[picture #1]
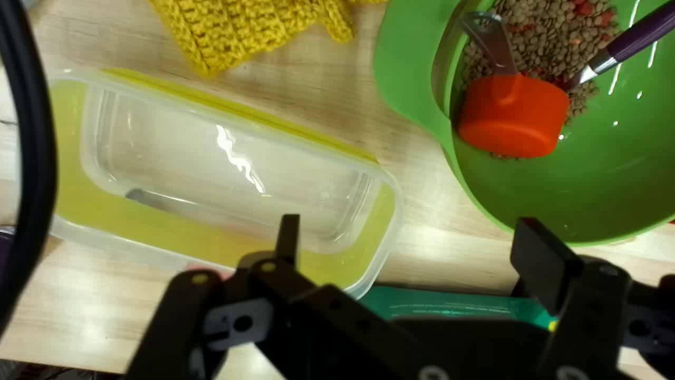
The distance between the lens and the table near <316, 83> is 28.7 cm.
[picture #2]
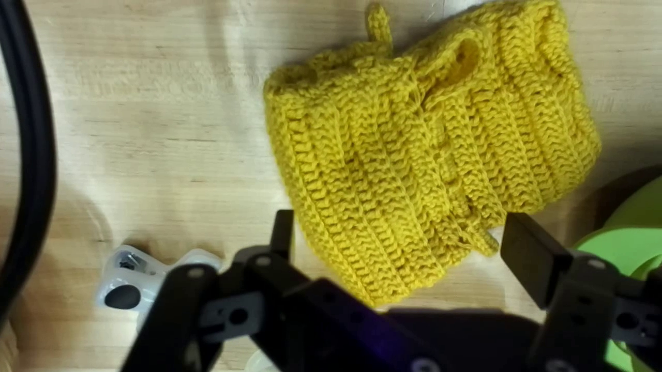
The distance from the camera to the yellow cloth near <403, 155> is 23.1 cm.
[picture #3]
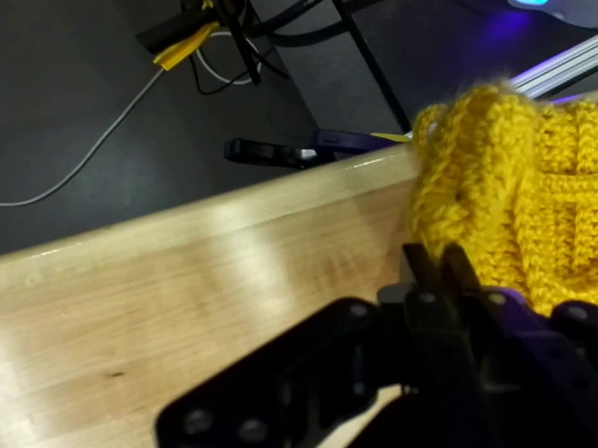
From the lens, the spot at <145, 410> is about 27.1 cm away.
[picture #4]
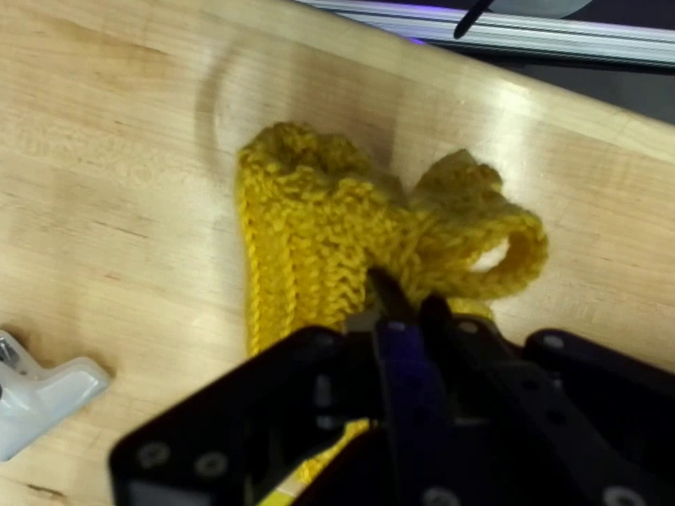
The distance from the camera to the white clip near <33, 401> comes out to 29.4 cm.
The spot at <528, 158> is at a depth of 30.1 cm.
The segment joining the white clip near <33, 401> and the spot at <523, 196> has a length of 31.0 cm.
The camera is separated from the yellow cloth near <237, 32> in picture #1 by 23.4 cm.
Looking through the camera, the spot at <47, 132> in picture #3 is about 117.4 cm away.
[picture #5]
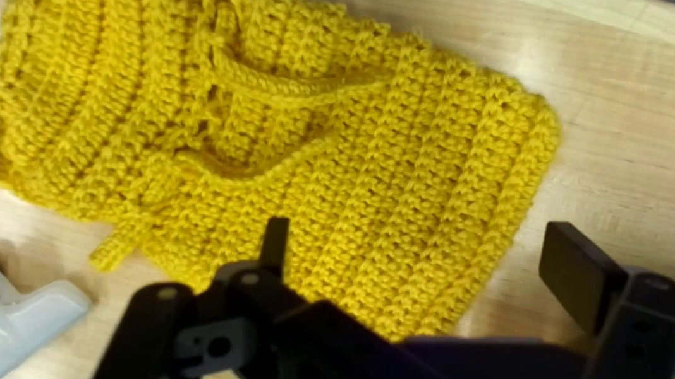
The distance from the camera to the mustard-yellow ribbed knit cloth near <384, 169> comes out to 23.7 cm.
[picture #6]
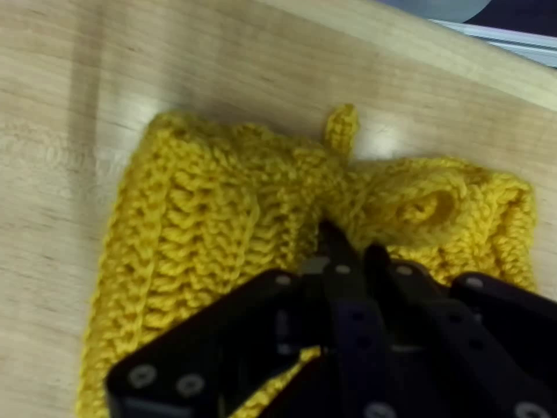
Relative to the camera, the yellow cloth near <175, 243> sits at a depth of 15.3 cm.
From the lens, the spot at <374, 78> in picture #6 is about 19.2 cm away.
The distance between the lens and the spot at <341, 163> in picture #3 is 27.1 cm.
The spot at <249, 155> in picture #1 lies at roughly 31.0 cm from the camera.
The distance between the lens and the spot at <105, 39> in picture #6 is 17.8 cm.
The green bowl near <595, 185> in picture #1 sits 29.3 cm from the camera.
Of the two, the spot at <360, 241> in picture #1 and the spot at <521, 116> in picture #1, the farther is the spot at <360, 241> in picture #1.
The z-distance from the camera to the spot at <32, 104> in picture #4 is 28.3 cm.
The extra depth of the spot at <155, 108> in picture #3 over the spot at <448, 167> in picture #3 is 97.1 cm.
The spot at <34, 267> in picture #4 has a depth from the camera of 30.3 cm.
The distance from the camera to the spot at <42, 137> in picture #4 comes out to 28.7 cm.
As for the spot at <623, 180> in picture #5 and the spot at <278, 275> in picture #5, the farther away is the spot at <623, 180> in picture #5.
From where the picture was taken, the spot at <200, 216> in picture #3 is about 27.0 cm away.
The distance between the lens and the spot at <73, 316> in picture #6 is 18.2 cm.
